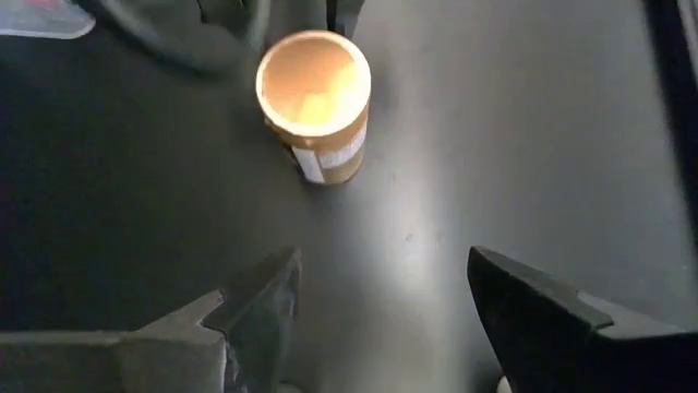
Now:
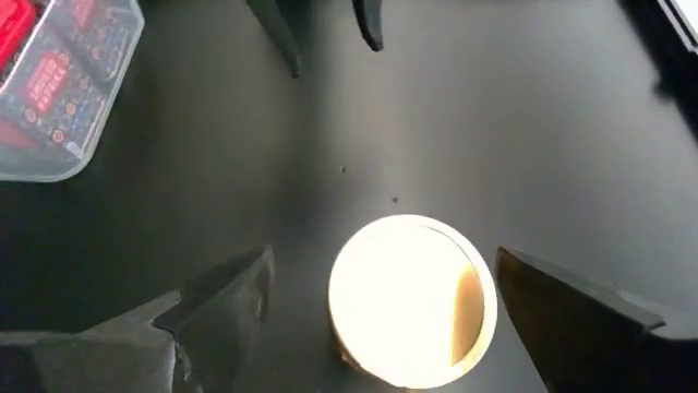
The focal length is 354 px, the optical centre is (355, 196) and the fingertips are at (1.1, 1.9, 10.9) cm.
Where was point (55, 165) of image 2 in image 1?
[69, 25]
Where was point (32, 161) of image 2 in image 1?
[49, 21]
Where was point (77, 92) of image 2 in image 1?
out of view
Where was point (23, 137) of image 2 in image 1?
out of view
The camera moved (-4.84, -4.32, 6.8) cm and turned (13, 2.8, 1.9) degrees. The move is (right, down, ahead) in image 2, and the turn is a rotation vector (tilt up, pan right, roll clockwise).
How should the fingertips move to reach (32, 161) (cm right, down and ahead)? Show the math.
In image 1: (49, 21)
Lens distortion: small
Corrected for the turn = (49, 21) rotated by (-13, -2.8, -1.9) degrees = (39, 117)
Parallax in y = 117 − 161 = -44 px
Pixels from centre = 117 − 196 = -79 px
Depth = (focal length × move down − pixels from centre × move ahead) / parallax = (354 × (-4.32) − (-79) × 6.8) / (-44) = (-1529.28 − (-537.2)) / (-44) = -992.08 / (-44) = 22.5 cm
Right of the camera ≈ -20.8 cm
Down from the camera ≈ -2.3 cm
Offset = (right, down, depth) − fingertips = (-20.8, -2.3, 22.5) − (1.1, 1.9, 10.9) = (-21.9, -4.2, 11.6) cm
Between the fingers? no
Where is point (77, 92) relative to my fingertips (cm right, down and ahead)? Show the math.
In image 1: out of view, so can't triangulate
Depth by eye ≈ 24.6 cm
Right of the camera ≈ -19.6 cm
Down from the camera ≈ -7.4 cm
Offset = (right, down, depth) − fingertips = (-19.6, -7.4, 24.6) − (1.1, 1.9, 10.9) = (-20.7, -9.3, 13.7) cm
Between the fingers? no
